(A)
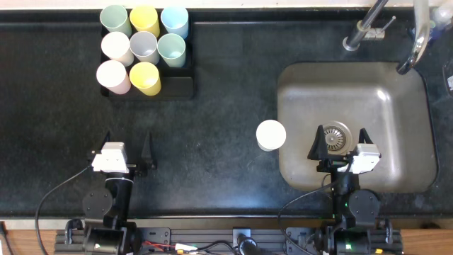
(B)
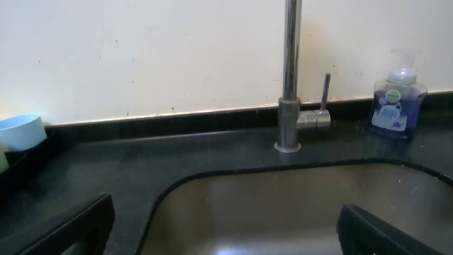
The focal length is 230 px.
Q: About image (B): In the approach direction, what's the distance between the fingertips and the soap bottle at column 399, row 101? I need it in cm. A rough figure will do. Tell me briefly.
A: Approx. 31 cm.
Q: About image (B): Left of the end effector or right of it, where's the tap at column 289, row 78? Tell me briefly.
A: From what I can see, right.
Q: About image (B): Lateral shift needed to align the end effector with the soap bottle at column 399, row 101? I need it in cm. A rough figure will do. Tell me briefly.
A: 29 cm right, approximately.
